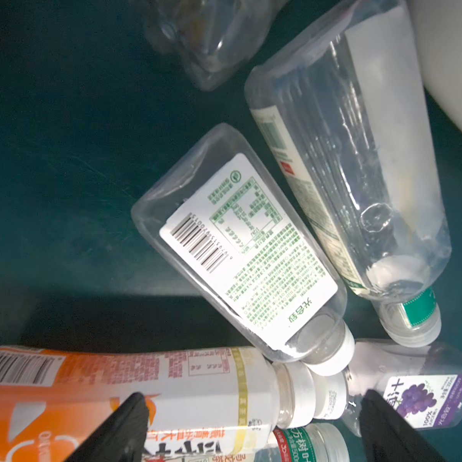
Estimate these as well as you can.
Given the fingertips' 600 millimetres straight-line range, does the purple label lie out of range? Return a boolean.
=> false
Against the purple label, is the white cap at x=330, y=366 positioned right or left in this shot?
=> left
